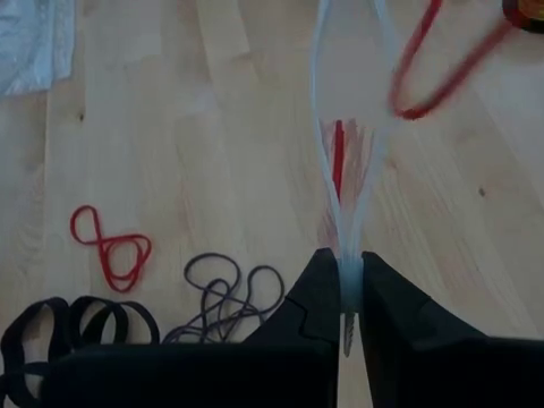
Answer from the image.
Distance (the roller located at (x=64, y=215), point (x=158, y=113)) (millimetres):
not visible
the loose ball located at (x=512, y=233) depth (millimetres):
not in the image
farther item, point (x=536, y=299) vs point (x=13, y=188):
point (x=13, y=188)
